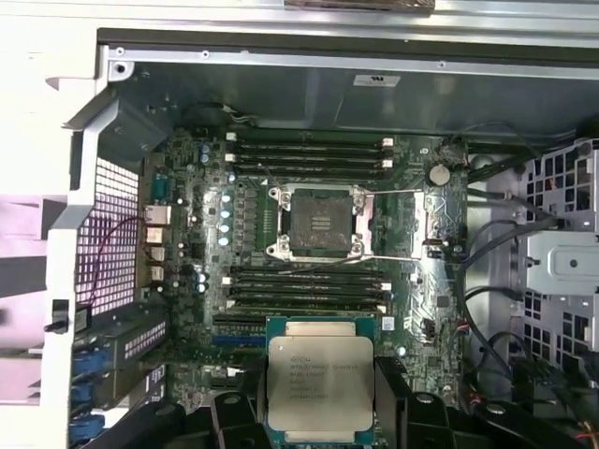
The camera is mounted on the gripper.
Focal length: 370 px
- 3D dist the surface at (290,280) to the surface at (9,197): 297 millimeters
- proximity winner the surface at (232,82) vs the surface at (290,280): the surface at (232,82)
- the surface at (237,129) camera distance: 364 millimeters
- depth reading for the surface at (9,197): 372 millimeters
